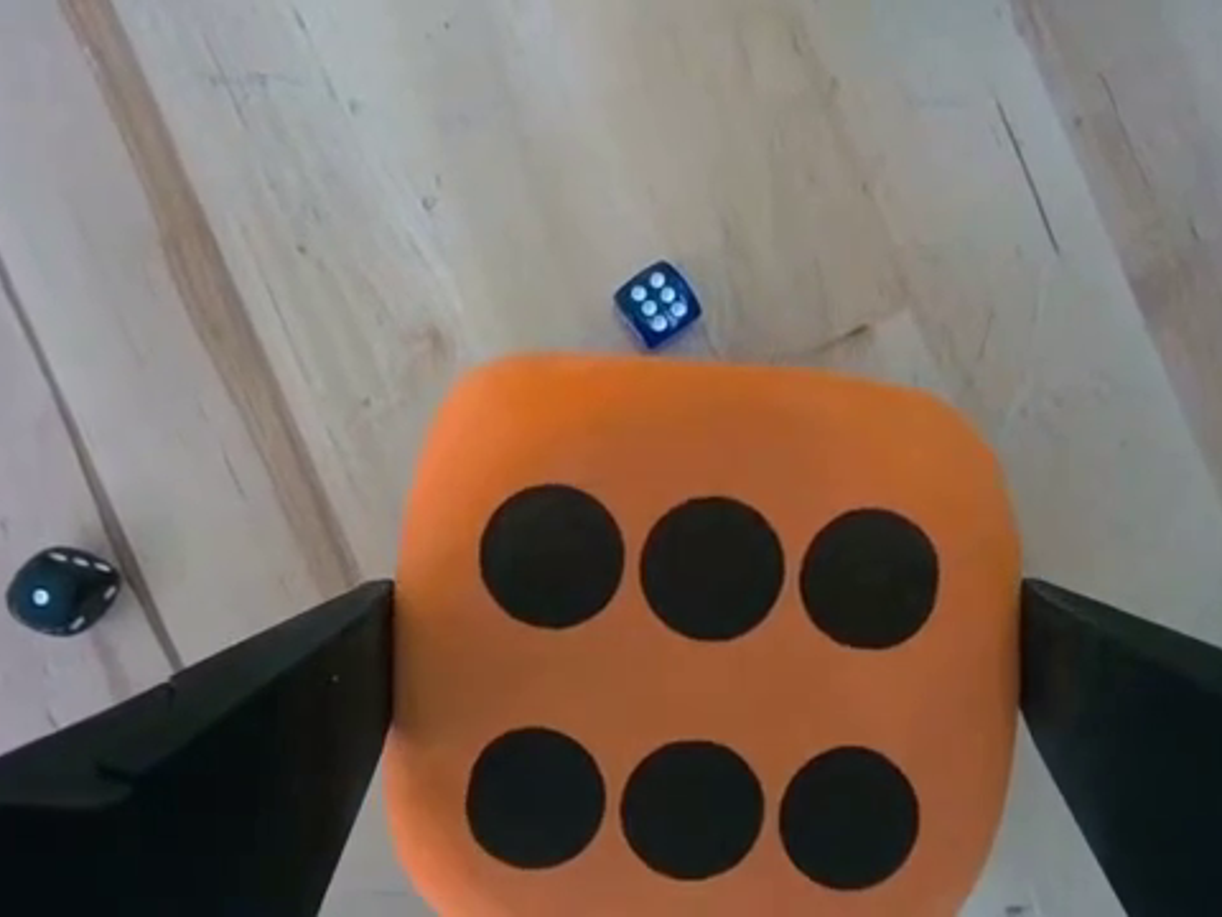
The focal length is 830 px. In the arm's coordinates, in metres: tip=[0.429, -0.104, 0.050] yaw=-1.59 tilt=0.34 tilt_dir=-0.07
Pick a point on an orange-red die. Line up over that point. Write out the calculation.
Orange-red die: at (701, 668)
Where the gripper would land: (709, 610)
Gap right in the image: about -0.002 m
Gap up in the image: about -0.004 m
Image right, in the arm's axes = (cos(yaw), sin(yaw)) = (cos(-1.59), sin(-1.59)) = (-0.019, -1.000)
Image up, in the arm's axes = (-sin(yaw), cos(yaw)) = (1.000, -0.019)
Move = gap right * image right + gap up * image up = -0.002 * (-0.019, -1.000) + (-0.004) * (1.000, -0.019) = (-0.004, 0.002) m
Goal = tip + move = (0.429, -0.104) + (-0.004, 0.002) = (0.425, -0.102) m
Length of the move = sqrt((-0.004)^2 + 0.002^2) = 0.004 m
Lined up before the move (within 0.02 m)? 0.004 < 0.02, so yes
